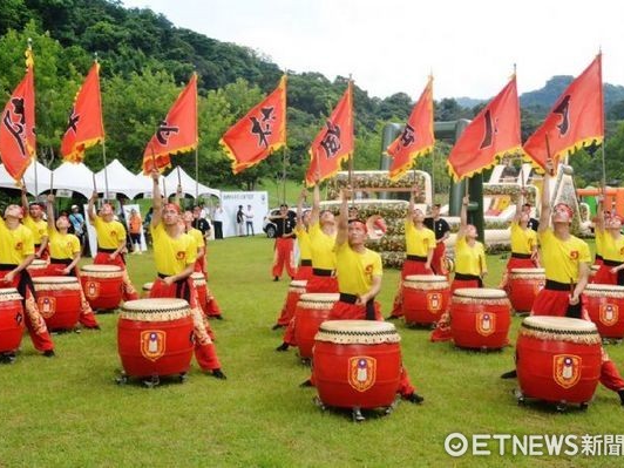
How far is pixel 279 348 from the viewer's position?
9411 millimetres

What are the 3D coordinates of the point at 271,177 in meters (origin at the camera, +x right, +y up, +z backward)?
(-2.71, 3.77, -49.07)

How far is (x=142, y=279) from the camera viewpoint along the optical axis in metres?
17.4

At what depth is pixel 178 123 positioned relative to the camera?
1182cm

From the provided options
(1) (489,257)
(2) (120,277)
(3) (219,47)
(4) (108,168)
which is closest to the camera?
(2) (120,277)

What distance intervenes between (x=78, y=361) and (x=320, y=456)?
4.39 meters

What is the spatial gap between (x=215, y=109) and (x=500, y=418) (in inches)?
1488

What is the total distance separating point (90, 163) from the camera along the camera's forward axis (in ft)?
112

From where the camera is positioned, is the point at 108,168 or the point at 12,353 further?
the point at 108,168

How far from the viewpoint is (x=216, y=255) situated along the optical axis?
79.6 ft

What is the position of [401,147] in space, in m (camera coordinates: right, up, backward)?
(1.44, 1.39, -11.78)

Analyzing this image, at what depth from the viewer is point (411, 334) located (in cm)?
1061

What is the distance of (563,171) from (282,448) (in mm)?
20007

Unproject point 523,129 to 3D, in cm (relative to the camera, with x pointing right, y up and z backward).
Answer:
(2180, 1075, -7574)

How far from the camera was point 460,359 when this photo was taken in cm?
896

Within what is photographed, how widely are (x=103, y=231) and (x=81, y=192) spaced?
12375 mm

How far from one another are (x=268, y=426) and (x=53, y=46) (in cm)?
3274

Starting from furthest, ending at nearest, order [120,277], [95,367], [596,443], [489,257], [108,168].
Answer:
[108,168] → [489,257] → [120,277] → [95,367] → [596,443]

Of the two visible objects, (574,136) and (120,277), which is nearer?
(574,136)

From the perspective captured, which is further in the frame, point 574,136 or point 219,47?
point 219,47

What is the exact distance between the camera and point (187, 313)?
7.71m

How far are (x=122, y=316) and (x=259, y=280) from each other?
964cm

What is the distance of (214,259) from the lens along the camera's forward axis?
22.5 m
